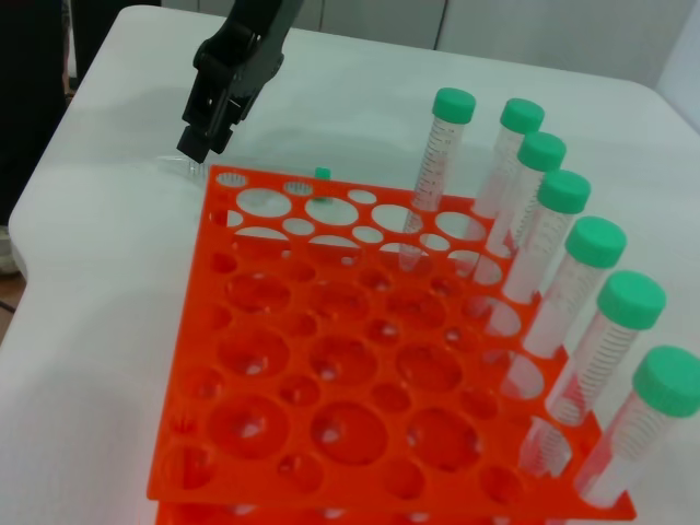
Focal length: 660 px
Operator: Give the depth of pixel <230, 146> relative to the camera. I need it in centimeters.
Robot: Maybe 51.0 centimetres.
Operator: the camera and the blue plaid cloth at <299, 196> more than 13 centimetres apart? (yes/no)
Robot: This photo doesn't show any blue plaid cloth.
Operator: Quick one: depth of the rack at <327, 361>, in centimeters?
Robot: I'd say 28.8 centimetres.
